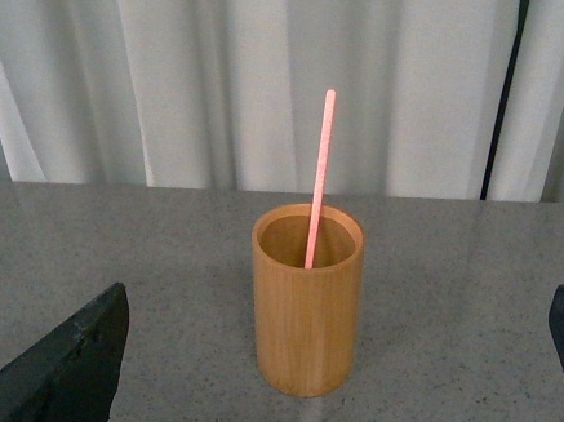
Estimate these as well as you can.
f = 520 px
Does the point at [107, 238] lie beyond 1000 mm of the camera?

No

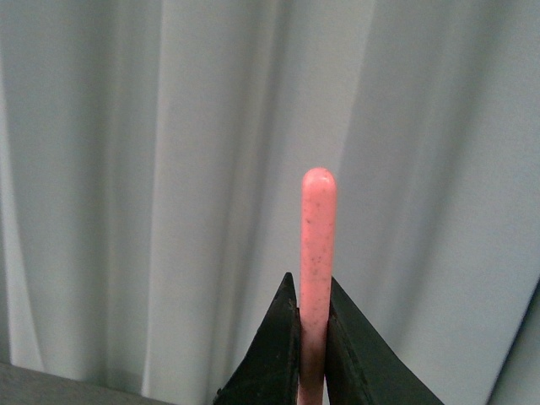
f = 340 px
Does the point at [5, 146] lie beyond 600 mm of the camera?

No

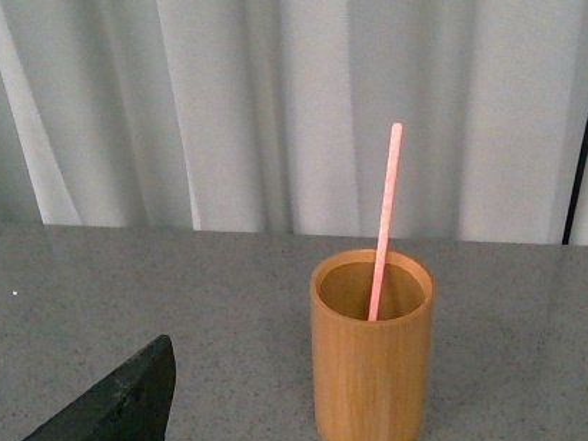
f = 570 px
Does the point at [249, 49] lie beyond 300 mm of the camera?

Yes

